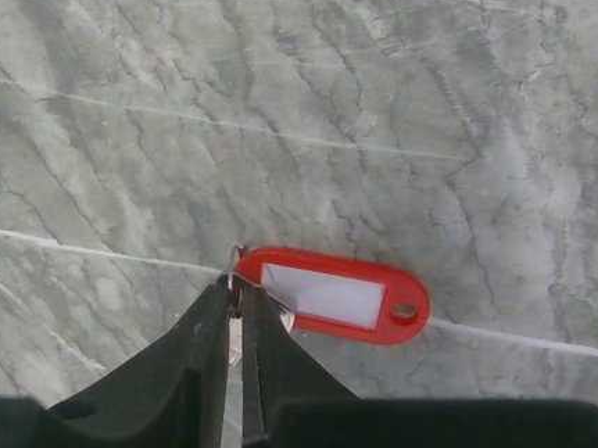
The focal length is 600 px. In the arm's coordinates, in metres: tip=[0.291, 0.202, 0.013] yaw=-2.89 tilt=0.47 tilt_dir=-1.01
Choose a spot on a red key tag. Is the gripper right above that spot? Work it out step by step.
Red key tag: pixel (328, 297)
Going straight down, the gripper lands at: (237, 286)
Error right in the image ≈ 0.024 m
Error up in the image ≈ 0.000 m
Image right, in the arm's axes = (cos(yaw), sin(yaw)) = (cos(-2.89), sin(-2.89)) = (-0.969, -0.249)
Image up, in the arm's axes = (-sin(yaw), cos(yaw)) = (0.249, -0.969)
Move = error right × image right + error up × image up = 0.024 × (-0.969, -0.249) + 0.000 × (0.249, -0.969) = (-0.023, -0.006) m
New position = tip + move = (0.291, 0.202) + (-0.023, -0.006) = (0.268, 0.196) m
Distance to move = √((-0.023)² + (-0.006)²) = 0.024 m
Lined up (within 0.02 m)? 0.024 ≥ 0.02, so no
